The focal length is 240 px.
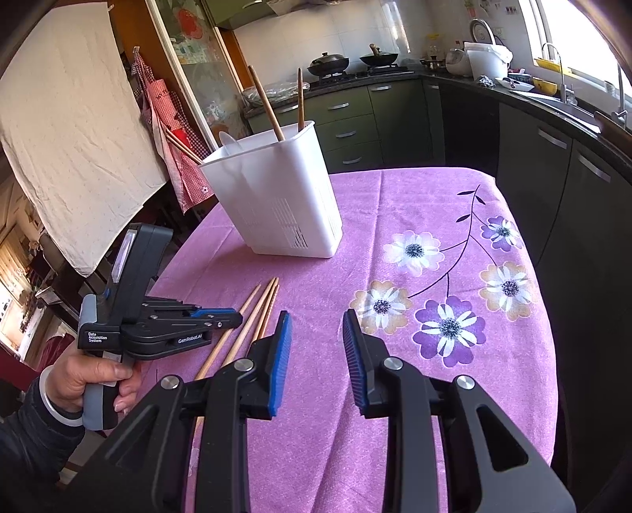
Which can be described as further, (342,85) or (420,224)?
(342,85)

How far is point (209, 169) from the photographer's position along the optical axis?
0.250 meters

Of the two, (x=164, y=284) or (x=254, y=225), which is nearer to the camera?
(x=254, y=225)

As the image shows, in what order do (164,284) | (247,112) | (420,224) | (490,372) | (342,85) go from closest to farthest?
(490,372) < (420,224) < (164,284) < (342,85) < (247,112)

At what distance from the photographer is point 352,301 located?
9.86 inches

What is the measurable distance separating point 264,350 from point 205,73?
1.646m

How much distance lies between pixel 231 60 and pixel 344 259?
1.967 meters

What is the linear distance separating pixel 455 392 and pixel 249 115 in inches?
71.98

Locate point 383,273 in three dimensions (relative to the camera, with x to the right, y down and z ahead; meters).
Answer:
(0.077, 0.015, 0.263)

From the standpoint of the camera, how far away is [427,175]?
1.232ft

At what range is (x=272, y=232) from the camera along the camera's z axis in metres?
0.302

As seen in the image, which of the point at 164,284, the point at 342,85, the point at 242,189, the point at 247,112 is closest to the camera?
the point at 242,189

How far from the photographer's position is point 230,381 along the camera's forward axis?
6.8 cm

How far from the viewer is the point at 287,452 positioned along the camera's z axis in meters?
0.158

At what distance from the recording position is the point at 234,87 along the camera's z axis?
141.0 cm

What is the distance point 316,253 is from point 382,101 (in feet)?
5.213

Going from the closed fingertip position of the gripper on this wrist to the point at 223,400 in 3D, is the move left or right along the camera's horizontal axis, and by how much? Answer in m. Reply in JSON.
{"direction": "left", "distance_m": 0.028}

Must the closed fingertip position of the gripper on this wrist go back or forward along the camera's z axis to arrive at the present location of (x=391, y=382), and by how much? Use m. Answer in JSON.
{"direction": "back", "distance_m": 0.056}

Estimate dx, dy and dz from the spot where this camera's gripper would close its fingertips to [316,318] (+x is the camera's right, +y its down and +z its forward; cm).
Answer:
(0.2, 2.4, 12.1)

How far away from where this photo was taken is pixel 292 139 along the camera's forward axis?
0.197 meters

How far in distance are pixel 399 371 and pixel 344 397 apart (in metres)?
0.133

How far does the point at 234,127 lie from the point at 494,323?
165.8cm

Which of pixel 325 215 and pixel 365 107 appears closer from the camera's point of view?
pixel 325 215

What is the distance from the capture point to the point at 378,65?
1.351 m

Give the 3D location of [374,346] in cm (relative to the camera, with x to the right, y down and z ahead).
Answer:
(2.5, 3.5, 9.4)

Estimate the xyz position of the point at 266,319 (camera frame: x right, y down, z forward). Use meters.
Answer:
(-0.053, 0.066, 0.267)

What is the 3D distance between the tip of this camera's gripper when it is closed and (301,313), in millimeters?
134
